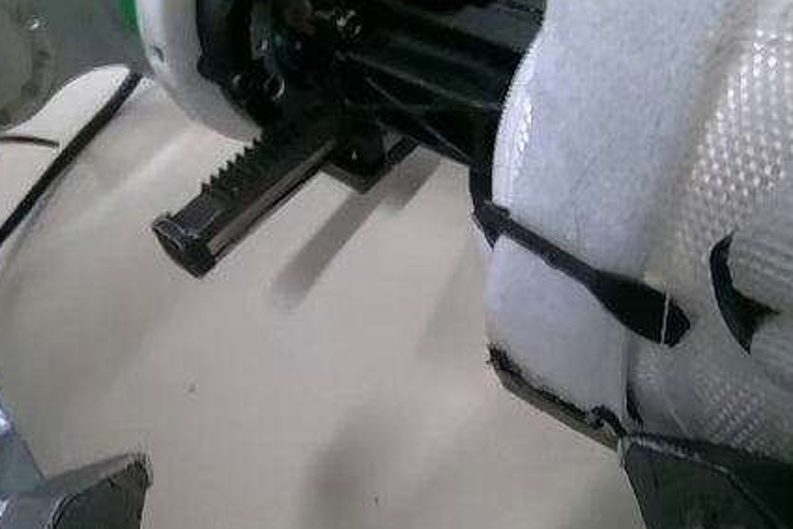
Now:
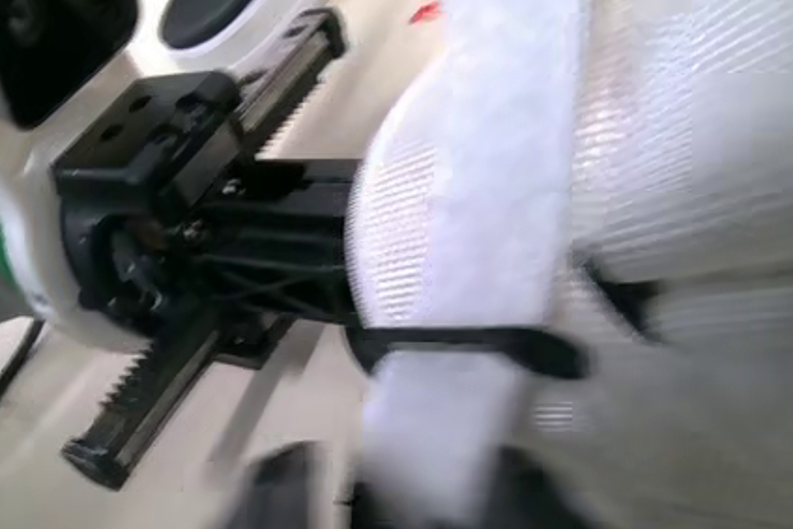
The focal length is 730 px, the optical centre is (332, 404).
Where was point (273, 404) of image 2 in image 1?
[364, 230]
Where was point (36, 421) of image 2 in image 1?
[117, 183]
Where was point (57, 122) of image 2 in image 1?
out of view
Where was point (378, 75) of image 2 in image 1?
out of view
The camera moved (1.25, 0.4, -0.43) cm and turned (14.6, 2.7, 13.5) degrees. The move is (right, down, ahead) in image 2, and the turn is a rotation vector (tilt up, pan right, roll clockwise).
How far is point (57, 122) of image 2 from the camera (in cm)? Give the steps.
In image 1: out of view, so can't triangulate
Depth by eye ≈ 15.4 cm
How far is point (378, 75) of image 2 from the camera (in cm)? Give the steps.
In image 1: out of view, so can't triangulate
Depth by eye ≈ 28.2 cm
